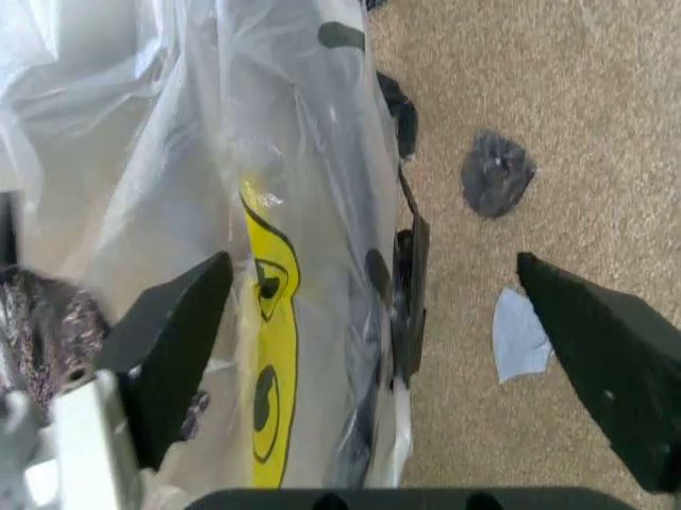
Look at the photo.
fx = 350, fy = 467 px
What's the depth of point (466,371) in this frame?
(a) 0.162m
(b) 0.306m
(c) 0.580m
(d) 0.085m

(b) 0.306m

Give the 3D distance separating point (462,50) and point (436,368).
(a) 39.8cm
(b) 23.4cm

(b) 23.4cm

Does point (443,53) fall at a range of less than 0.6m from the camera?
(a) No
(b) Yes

(b) Yes

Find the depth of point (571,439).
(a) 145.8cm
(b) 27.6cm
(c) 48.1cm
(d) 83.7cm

(b) 27.6cm

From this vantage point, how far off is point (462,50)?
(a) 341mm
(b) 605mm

(a) 341mm

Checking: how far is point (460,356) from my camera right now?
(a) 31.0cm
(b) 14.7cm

(a) 31.0cm

